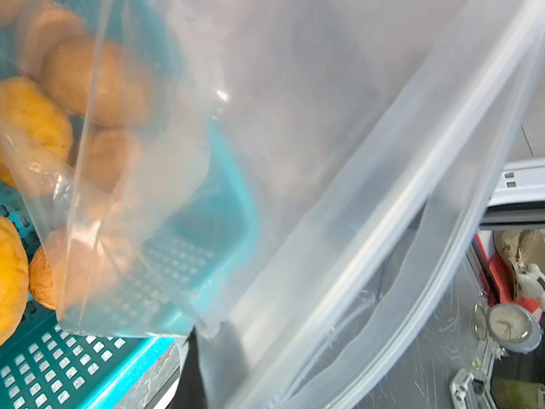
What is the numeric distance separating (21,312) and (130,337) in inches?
3.28

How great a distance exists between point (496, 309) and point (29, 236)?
0.93 metres

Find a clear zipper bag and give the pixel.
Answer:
(309, 101)

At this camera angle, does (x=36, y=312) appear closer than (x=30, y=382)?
No

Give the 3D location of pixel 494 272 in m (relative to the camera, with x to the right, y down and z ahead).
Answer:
(0.530, 0.145, 0.969)

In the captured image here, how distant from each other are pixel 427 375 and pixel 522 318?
298 mm

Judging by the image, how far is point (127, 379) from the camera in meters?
0.22

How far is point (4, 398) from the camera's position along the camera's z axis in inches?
8.04

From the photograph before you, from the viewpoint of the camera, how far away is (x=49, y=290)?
247 millimetres

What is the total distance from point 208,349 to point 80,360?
18.9 cm

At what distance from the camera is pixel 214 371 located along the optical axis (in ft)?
0.26

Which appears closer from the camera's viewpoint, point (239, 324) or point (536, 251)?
point (239, 324)

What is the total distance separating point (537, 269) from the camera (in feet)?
3.48

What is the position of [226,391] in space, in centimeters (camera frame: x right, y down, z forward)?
(-1.0, 3.6, 7.5)

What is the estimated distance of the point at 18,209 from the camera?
0.26 metres

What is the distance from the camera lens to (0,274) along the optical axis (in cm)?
20.8

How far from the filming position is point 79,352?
0.743ft
